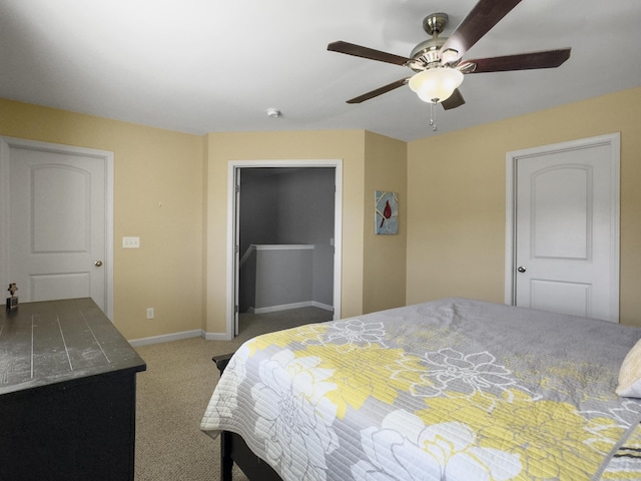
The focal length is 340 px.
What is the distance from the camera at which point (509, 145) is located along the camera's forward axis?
3240 mm

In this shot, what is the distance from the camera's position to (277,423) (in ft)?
3.76

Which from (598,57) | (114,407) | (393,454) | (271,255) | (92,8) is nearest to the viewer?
(393,454)

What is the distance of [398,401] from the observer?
93 centimetres

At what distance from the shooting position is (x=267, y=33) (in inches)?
76.5

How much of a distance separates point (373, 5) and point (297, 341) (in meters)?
1.67

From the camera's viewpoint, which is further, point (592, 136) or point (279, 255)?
point (279, 255)

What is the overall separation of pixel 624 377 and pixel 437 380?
0.53m

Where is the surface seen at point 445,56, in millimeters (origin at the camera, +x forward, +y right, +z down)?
(1544, 568, -837)

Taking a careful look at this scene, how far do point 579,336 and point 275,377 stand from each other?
1394 millimetres

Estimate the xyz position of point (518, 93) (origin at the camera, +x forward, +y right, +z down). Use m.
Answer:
(2.70, 1.58, -1.17)

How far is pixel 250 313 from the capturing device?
5062mm

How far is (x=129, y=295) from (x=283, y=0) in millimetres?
3037

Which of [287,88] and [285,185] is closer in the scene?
[287,88]

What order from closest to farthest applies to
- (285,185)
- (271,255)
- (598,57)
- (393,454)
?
1. (393,454)
2. (598,57)
3. (271,255)
4. (285,185)

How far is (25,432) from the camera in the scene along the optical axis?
88 centimetres

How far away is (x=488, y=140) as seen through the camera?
11.1 feet

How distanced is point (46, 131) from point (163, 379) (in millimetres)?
2412

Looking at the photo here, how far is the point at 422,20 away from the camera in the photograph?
1.80 meters

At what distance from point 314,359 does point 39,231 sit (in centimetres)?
311

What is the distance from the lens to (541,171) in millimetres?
3070

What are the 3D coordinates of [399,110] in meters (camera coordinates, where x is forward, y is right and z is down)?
(3.09, 0.72, -1.18)

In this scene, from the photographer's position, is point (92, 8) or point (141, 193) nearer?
point (92, 8)
